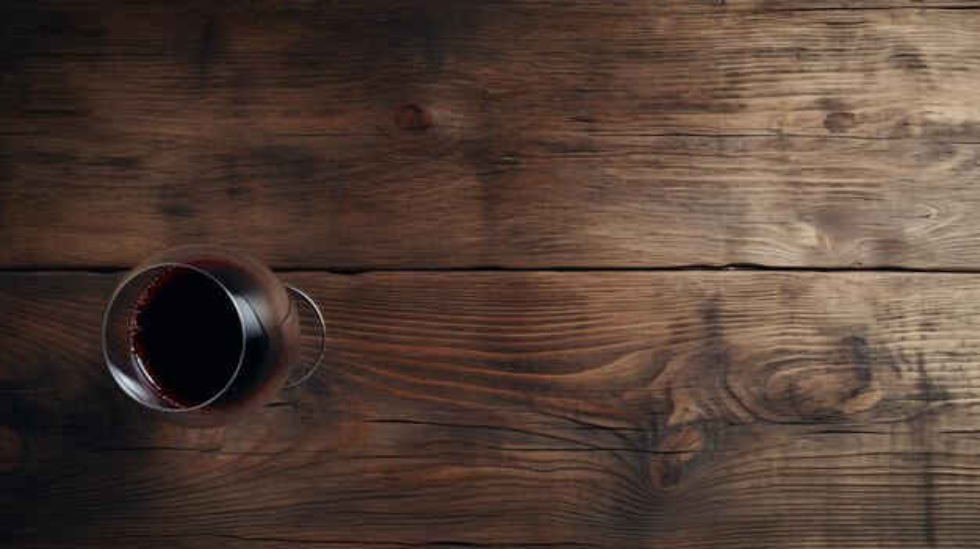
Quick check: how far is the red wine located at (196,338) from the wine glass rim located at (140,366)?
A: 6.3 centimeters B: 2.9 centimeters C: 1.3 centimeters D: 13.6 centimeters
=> B
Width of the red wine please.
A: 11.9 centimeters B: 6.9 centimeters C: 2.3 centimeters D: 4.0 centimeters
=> B
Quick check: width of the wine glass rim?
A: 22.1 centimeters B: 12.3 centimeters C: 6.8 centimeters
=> C
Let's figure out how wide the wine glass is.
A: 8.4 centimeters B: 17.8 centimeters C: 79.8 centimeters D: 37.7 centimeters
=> A
